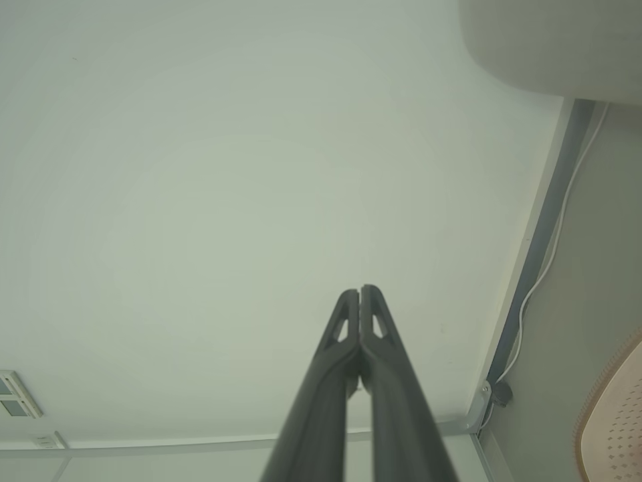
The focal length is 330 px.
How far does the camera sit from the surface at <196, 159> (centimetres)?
63.6 centimetres
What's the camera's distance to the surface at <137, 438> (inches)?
37.8 inches
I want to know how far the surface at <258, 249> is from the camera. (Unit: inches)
28.3 inches
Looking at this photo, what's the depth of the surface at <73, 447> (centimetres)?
97.1 centimetres
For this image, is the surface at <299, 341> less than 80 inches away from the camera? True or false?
true
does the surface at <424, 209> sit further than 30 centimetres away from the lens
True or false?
true
